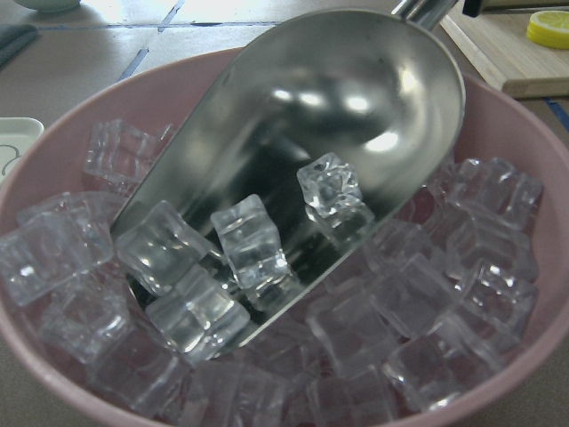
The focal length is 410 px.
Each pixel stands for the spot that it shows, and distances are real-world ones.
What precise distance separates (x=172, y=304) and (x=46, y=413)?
0.317ft

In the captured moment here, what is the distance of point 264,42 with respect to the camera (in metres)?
0.178

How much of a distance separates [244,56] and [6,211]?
4.50 inches

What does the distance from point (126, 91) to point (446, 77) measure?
158mm

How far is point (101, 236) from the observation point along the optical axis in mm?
157

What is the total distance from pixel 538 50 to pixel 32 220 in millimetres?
435

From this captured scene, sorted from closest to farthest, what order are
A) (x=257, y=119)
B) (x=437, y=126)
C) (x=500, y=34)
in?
(x=437, y=126)
(x=257, y=119)
(x=500, y=34)

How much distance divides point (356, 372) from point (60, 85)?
416mm

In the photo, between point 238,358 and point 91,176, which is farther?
point 91,176

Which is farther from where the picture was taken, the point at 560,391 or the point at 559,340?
the point at 560,391

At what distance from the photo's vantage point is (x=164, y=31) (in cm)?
50.8

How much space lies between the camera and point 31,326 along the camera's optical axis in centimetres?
12.5

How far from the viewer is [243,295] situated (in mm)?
144

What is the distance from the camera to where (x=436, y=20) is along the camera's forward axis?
180 millimetres

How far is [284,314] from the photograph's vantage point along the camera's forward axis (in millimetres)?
146

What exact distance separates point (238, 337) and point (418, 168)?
0.090 metres

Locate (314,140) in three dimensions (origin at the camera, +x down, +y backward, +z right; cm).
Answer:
(-3.2, -17.2, 1.2)

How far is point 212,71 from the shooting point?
233mm

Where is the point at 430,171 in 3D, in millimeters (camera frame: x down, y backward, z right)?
(-16, -151, 53)

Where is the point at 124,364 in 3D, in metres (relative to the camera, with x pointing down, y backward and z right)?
(0.045, -0.126, -0.049)

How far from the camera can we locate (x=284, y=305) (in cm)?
14.4

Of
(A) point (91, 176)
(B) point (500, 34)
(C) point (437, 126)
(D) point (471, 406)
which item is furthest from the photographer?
(B) point (500, 34)

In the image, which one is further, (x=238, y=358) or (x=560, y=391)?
(x=560, y=391)
